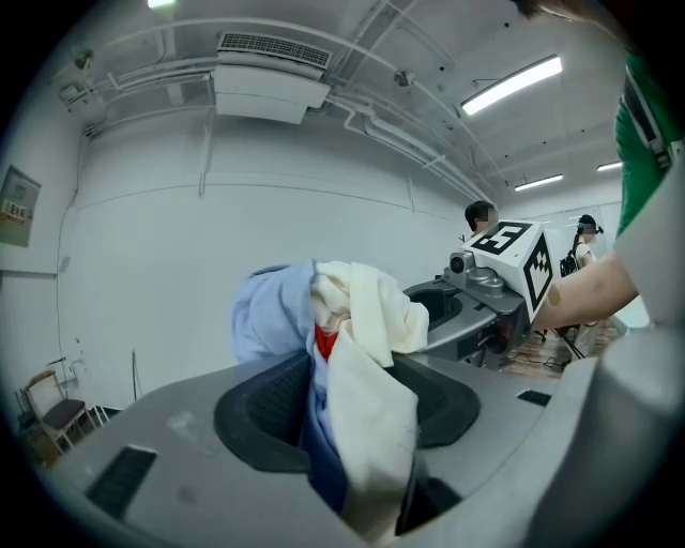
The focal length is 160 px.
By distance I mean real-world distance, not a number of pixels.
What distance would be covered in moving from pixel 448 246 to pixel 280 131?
3.144 metres

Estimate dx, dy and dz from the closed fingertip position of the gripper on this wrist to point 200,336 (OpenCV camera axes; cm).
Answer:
(-117.9, 45.5, 88.9)

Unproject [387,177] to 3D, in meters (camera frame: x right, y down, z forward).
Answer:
(0.605, -1.385, 2.071)

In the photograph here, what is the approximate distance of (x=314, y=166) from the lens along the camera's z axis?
155.1cm

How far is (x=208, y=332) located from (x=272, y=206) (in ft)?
3.998

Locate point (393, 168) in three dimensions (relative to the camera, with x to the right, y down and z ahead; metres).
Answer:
(0.723, -1.600, 2.148)

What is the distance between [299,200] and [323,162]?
606mm

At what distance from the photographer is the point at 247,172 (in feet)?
4.030

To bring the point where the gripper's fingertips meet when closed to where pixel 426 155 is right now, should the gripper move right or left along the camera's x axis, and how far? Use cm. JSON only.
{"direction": "right", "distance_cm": 114.3}

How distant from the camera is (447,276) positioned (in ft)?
0.569

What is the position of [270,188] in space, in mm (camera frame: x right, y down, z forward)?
(-703, -795, 1330)

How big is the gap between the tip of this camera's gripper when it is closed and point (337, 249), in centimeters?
154.7

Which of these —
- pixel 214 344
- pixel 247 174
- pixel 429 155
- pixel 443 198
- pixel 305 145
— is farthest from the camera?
pixel 443 198

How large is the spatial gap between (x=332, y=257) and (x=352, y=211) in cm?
59.7

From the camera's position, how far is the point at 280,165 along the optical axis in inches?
54.34

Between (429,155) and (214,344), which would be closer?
(214,344)

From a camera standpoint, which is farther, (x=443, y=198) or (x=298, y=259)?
(x=443, y=198)

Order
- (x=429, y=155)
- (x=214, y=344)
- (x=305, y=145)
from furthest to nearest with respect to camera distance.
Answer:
(x=429, y=155)
(x=305, y=145)
(x=214, y=344)

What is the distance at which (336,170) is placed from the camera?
5.512 feet

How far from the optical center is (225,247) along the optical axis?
113.9 cm

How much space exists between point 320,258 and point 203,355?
1355mm

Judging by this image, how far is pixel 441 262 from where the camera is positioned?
8.269 feet

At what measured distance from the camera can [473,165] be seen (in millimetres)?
2625

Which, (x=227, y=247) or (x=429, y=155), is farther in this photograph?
(x=429, y=155)

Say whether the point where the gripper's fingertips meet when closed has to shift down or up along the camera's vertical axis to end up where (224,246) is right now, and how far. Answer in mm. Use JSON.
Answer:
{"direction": "up", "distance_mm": 276}

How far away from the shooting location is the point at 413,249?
2179mm

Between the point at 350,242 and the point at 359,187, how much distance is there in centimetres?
72.1
